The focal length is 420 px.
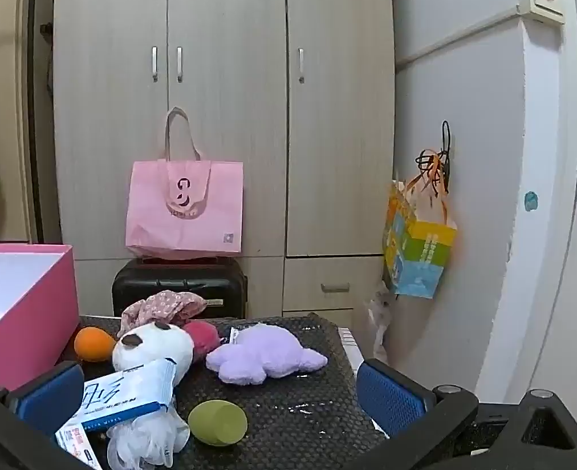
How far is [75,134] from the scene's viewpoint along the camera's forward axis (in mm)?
1121

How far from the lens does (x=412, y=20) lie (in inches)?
46.01

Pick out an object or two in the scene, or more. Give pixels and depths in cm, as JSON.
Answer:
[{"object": "floral cloth", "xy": [162, 307], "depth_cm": 44.1}, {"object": "wipes pack", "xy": [125, 396], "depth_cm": 31.2}, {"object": "white plush dog", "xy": [154, 347], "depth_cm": 37.7}, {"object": "wardrobe", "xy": [225, 73], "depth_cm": 116.8}, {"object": "pink bag", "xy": [185, 210], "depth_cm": 112.1}, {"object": "purple plush", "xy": [265, 361], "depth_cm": 42.2}]

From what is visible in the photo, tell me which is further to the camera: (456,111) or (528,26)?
(456,111)

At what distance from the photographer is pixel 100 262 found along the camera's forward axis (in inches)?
48.23

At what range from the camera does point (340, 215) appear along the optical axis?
1.342 meters

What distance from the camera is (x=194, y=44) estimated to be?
3.705 ft

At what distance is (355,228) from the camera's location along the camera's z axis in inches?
53.69

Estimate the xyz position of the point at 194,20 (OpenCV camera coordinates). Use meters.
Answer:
(-0.250, -0.631, 1.110)

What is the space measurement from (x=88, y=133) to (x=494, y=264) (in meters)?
1.108

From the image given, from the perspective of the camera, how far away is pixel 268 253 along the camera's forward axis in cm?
132.6

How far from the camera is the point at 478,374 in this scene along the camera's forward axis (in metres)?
0.801

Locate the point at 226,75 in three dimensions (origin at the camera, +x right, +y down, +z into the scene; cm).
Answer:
(-16.6, -46.6, 117.0)

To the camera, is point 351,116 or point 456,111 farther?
point 351,116

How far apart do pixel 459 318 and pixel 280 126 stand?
2.385ft

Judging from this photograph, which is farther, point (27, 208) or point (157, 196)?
point (27, 208)

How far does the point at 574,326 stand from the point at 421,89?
75.8 cm

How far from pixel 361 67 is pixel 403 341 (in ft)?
2.761
